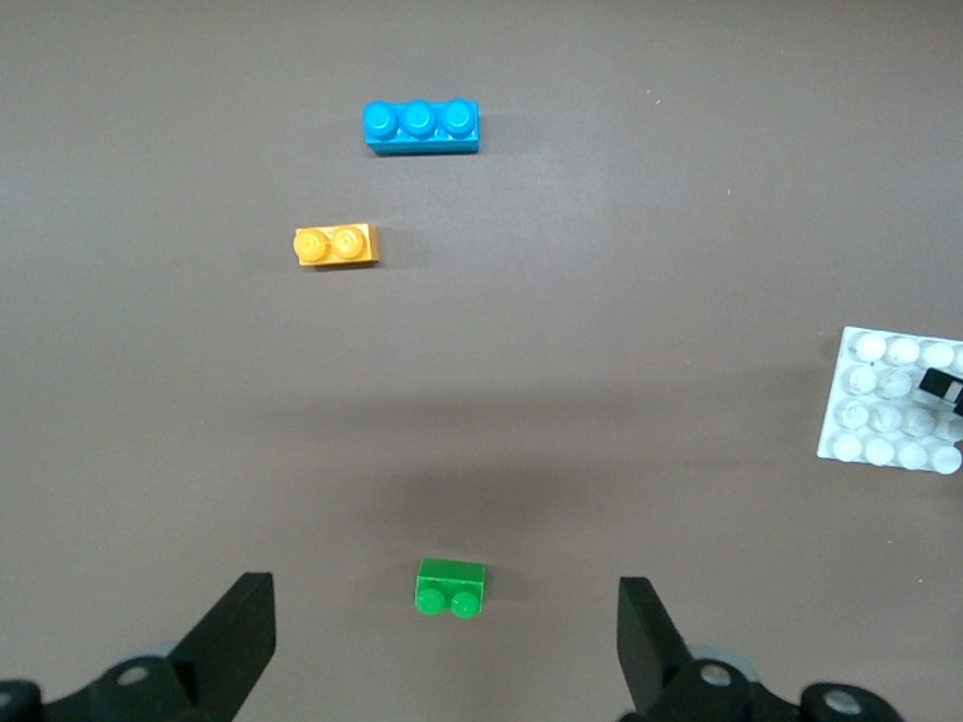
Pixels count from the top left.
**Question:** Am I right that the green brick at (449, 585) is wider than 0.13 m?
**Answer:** no

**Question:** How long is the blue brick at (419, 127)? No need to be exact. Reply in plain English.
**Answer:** I'd put the blue brick at (419, 127) at 0.09 m.

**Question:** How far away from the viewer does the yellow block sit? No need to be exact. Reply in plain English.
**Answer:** I'd say 0.50 m.

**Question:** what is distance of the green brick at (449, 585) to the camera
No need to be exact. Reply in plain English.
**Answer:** 0.54 m from the camera.

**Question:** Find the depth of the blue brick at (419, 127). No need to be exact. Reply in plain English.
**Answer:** The depth is 0.47 m.

